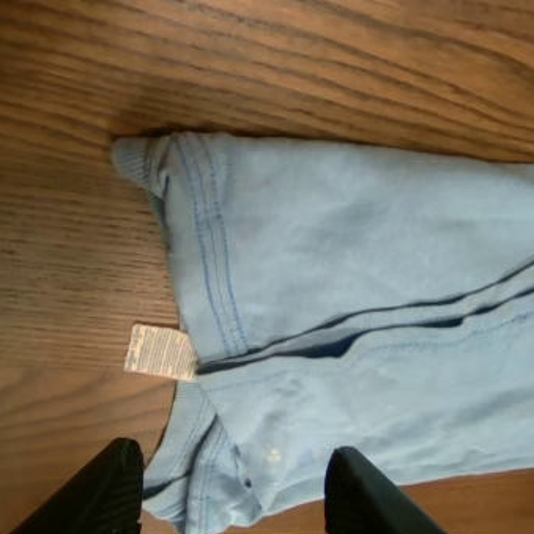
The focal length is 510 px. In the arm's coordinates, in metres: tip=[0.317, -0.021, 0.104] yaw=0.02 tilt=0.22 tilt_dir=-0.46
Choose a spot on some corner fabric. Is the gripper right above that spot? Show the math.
Corner fabric: pixel (459, 315)
Where the gripper would land: (182, 236)
Error right in the image ~ 0.117 m
Error up in the image ~ -0.049 m
Image right, in the arm's axes = (cos(yaw), sin(yaw)) = (cos(0.02), sin(0.02)) = (1.000, 0.020)
Image up, in the arm's axes = (-sin(yaw), cos(yaw)) = (-0.020, 1.000)
Move = error right * image right + error up * image up = 0.117 * (1.000, 0.020) + (-0.049) * (-0.020, 1.000) = (0.118, -0.047) m
Target = tip + move = (0.317, -0.021) + (0.118, -0.047) = (0.435, -0.068) m
Distance to move = sqrt(0.118**2 + (-0.047)**2) = 0.127 m
Lined up (within 0.02 m)? 0.127 >= 0.02, so no
